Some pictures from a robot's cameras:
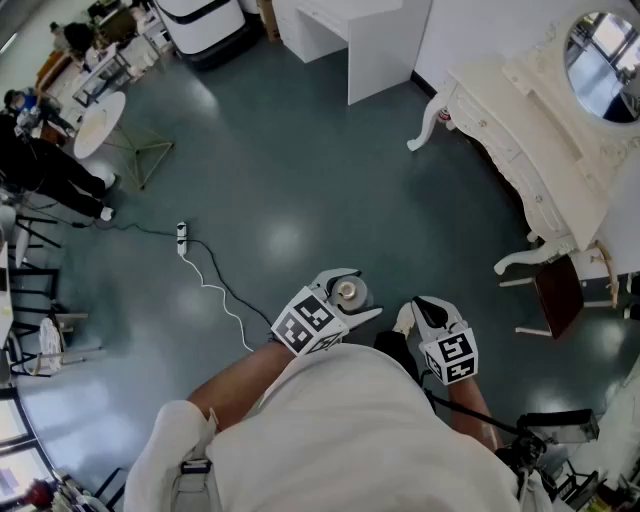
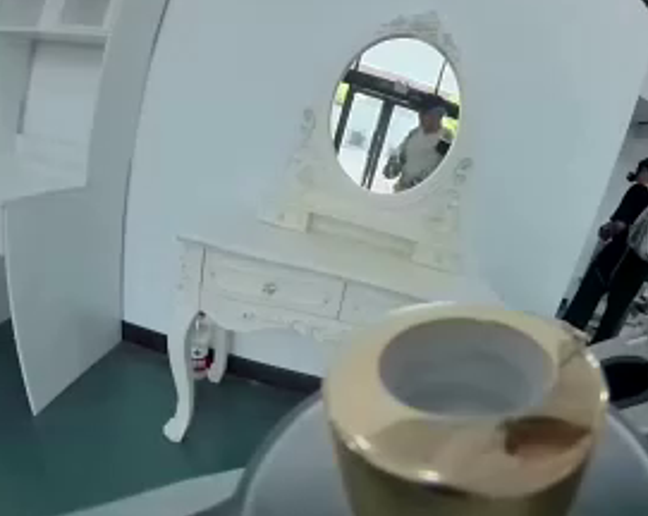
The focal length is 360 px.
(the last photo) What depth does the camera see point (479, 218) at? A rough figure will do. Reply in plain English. Around 1.4 m.
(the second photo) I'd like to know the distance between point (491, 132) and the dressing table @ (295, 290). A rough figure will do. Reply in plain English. 1.0 m or so.
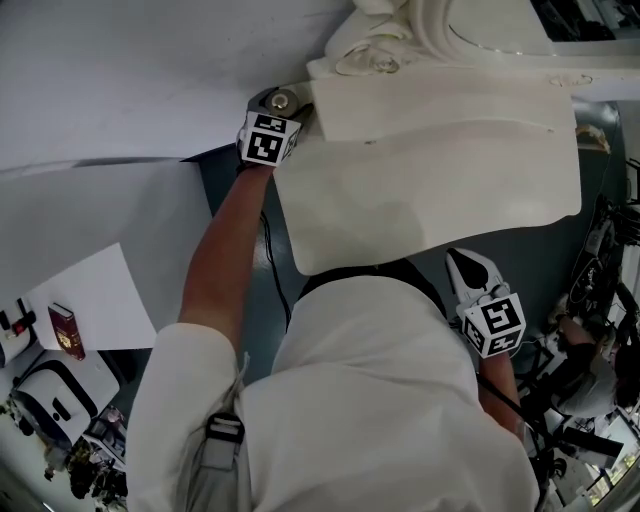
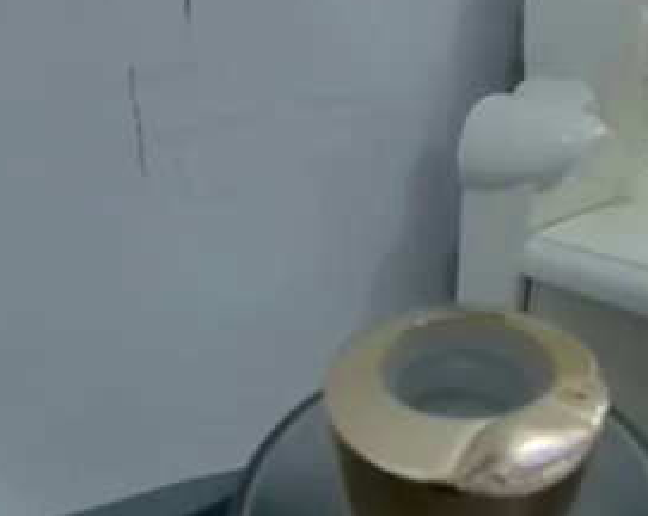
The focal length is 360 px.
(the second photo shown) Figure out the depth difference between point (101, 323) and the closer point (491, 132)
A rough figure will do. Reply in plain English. 0.3 m more distance.
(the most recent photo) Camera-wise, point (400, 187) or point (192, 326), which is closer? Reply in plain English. Point (192, 326) is the nearer one.
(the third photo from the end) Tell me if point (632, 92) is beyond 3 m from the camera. Nope
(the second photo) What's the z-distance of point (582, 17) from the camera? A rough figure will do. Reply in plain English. That's 1.1 m.
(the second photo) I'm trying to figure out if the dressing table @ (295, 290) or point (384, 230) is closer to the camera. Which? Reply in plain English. Looks like the dressing table @ (295, 290).
